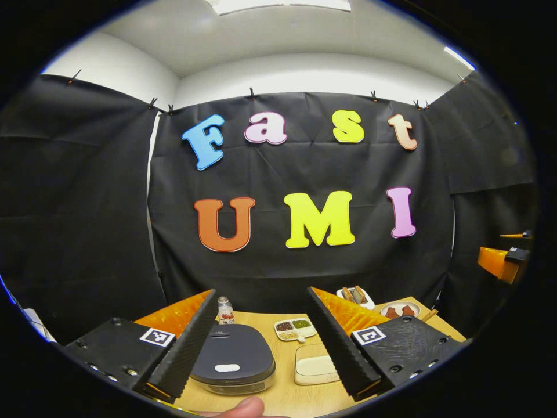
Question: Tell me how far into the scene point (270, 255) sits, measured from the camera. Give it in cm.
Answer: Looks like 81.7 cm.

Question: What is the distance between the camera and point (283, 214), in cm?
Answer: Estimated at 85.6 cm.

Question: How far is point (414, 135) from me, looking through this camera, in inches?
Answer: Its depth is about 30.4 in.

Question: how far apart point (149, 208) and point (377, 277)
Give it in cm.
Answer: Best guess: 129.8 cm.

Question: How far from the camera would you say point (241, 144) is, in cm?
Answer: The depth is 91.3 cm.

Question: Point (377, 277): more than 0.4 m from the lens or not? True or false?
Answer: true

